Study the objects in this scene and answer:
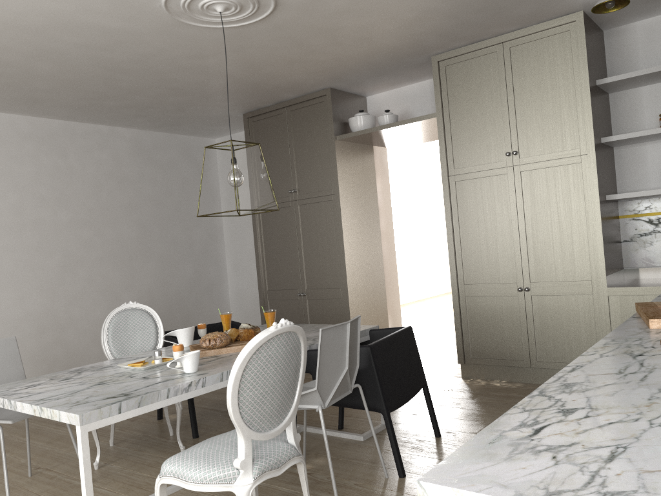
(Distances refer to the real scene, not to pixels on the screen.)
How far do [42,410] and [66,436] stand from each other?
1.87m

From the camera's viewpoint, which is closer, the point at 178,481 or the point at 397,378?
the point at 178,481

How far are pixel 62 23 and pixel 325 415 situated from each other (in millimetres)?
2707

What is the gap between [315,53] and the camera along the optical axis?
3.90 m

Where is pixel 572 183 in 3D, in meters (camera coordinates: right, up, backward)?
(1.55, 0.42, -3.67)

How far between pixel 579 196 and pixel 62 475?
3.40m

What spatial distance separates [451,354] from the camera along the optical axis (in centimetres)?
511

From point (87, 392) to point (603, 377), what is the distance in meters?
1.81

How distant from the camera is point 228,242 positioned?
6.42 m

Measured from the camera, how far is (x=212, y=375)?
229cm

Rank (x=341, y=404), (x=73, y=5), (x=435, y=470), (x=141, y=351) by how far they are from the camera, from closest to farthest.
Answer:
1. (x=435, y=470)
2. (x=341, y=404)
3. (x=73, y=5)
4. (x=141, y=351)

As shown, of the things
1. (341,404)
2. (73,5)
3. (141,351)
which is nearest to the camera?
(341,404)

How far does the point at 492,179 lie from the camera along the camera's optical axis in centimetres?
399

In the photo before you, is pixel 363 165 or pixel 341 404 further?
pixel 363 165

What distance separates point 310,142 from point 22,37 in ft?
7.73

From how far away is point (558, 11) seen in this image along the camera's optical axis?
354cm

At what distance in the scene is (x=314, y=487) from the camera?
2519 millimetres

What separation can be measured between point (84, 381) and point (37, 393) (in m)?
0.20

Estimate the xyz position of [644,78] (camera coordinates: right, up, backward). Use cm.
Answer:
(199, 107, -362)

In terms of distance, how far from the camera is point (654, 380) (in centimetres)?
117

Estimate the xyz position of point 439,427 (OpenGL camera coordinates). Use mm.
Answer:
(605, -994, -3166)

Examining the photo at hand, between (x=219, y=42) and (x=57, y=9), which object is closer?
(x=57, y=9)

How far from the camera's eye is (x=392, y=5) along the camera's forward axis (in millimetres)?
3224
